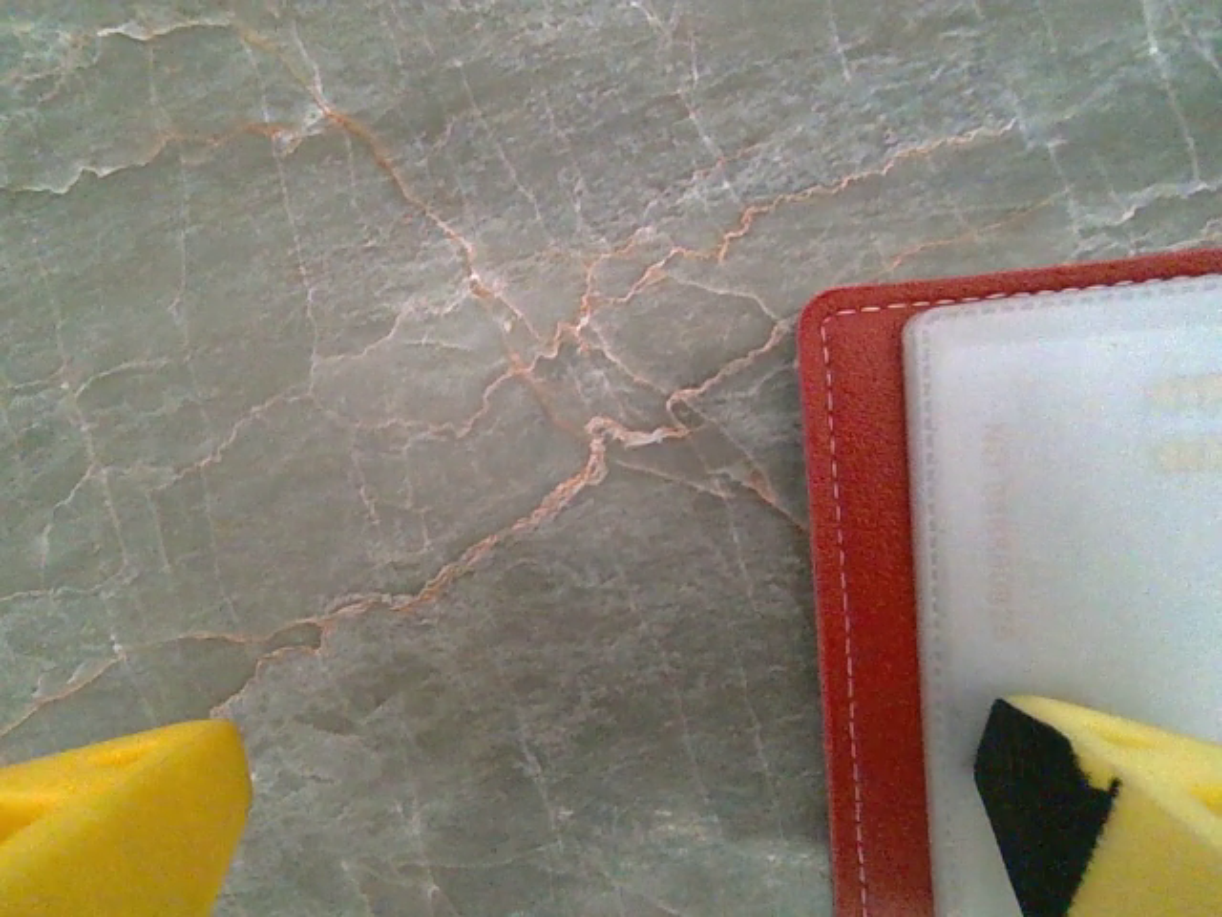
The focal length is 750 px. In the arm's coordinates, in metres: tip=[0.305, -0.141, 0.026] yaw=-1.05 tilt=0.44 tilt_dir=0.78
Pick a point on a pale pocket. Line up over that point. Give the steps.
Pale pocket: pixel (1070, 516)
Where the gripper would land: (626, 693)
Error right in the image ≈ 0.058 m
Error up in the image ≈ 0.027 m
Image right, in the arm's axes = (cos(yaw), sin(yaw)) = (cos(-1.05), sin(-1.05)) = (0.498, -0.867)
Image up, in the arm's axes = (-sin(yaw), cos(yaw)) = (0.867, 0.498)
Move = error right · image right + error up · image up = 0.058 · (0.498, -0.867) + 0.027 · (0.867, 0.498) = (0.052, -0.037) m
Target = tip + move = (0.305, -0.141) + (0.052, -0.037) = (0.357, -0.178) m
Distance to move = √(0.052² + (-0.037)²) = 0.064 m
Lined up to begin with (within 0.02 m)? 0.064 ≥ 0.02, so no
